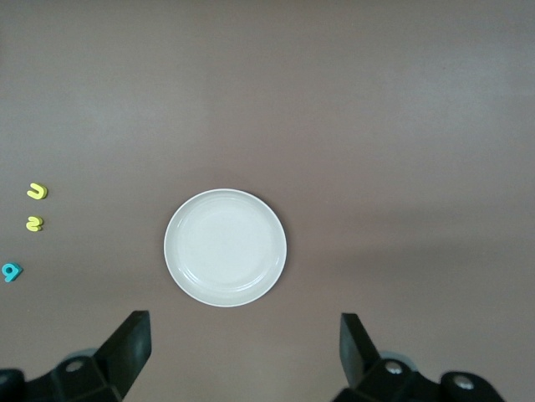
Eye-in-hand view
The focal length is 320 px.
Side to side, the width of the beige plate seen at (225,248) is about 200mm.
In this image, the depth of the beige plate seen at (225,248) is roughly 542mm.
